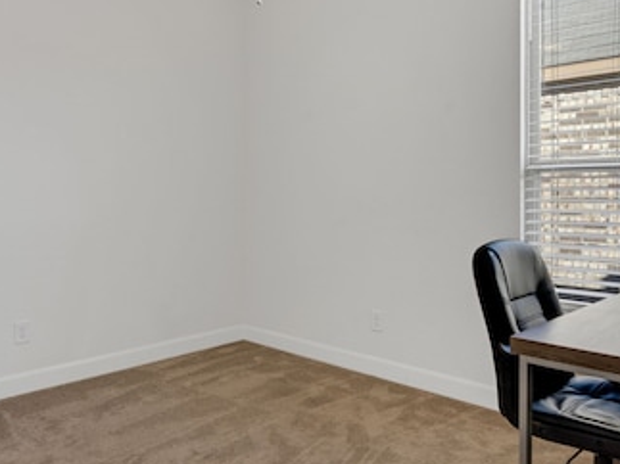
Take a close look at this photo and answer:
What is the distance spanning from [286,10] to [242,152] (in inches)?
44.4

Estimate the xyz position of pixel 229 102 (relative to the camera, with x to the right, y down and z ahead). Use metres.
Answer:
(-0.63, -1.01, 4.63)

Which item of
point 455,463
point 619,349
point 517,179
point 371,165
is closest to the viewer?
point 619,349

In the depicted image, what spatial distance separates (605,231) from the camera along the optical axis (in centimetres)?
304

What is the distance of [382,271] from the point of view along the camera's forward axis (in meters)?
3.91

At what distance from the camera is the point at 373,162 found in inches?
154

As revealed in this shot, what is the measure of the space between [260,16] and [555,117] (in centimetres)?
237

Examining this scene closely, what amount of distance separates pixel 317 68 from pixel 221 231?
142cm

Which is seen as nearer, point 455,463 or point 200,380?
point 455,463

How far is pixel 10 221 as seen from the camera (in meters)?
3.39

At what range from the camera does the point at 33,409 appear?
326 centimetres

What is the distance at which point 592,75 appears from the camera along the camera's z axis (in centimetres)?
306

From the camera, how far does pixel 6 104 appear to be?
332 centimetres

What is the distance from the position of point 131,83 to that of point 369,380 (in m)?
2.47

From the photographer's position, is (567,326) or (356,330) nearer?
(567,326)

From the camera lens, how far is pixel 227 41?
4.58m

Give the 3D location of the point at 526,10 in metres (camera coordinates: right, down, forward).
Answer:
(1.14, -1.18, 3.25)

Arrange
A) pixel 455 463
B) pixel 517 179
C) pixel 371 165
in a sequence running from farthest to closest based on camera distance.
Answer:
pixel 371 165, pixel 517 179, pixel 455 463

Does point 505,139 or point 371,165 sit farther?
point 371,165

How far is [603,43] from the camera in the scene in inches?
119

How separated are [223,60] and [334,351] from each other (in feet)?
7.56

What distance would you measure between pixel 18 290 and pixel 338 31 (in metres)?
2.60

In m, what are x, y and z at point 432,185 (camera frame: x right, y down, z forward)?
(0.71, -0.28, 3.64)
